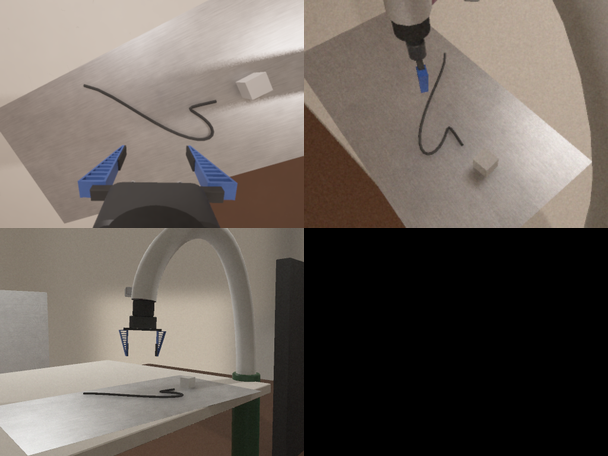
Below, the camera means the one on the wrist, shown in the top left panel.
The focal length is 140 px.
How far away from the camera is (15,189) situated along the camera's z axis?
0.353 m

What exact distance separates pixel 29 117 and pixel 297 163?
1783mm

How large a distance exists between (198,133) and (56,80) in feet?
0.990

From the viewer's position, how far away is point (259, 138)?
267mm

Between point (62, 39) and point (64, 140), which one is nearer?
point (62, 39)

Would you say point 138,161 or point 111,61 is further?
point 138,161

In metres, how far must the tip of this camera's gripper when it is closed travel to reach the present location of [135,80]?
0.145

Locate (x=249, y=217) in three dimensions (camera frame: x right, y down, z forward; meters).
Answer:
(0.946, 1.004, 1.336)

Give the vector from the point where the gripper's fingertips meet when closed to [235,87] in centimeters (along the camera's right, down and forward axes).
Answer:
(14.6, -9.3, 7.6)

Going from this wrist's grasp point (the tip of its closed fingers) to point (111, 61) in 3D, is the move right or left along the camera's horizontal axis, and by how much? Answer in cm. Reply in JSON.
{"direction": "left", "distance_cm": 8.1}

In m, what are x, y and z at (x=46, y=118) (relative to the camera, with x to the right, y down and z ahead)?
(-0.227, 0.010, 0.295)

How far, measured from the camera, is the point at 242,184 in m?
1.255

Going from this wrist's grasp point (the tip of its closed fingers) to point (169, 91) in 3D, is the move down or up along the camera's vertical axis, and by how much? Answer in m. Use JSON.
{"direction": "up", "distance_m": 0.089}

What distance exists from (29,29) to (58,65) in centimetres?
7.7

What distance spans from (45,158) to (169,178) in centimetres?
29.2

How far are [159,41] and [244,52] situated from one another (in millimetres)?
145

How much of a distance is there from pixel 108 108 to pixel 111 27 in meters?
0.147

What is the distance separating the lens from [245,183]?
4.098 feet

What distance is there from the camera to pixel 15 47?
0.264 m

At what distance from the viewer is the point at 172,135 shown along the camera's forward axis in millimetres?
280

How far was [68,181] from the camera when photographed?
332 mm

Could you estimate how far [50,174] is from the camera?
33.1cm

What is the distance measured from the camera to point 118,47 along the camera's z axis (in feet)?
0.813

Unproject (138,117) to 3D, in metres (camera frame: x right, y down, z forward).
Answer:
(-0.027, 0.008, 0.277)
